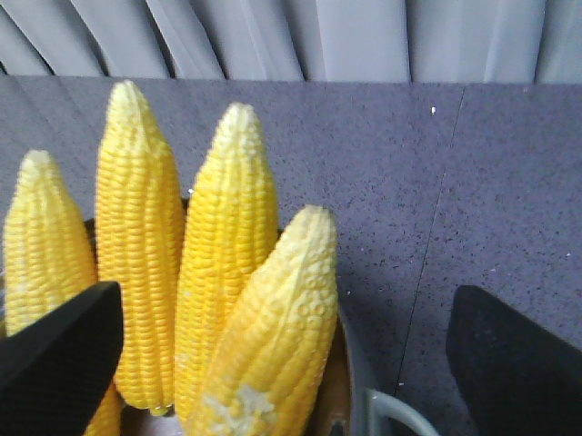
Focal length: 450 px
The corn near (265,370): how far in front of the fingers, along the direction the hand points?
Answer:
Approximately 38 millimetres.
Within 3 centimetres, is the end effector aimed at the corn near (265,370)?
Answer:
No
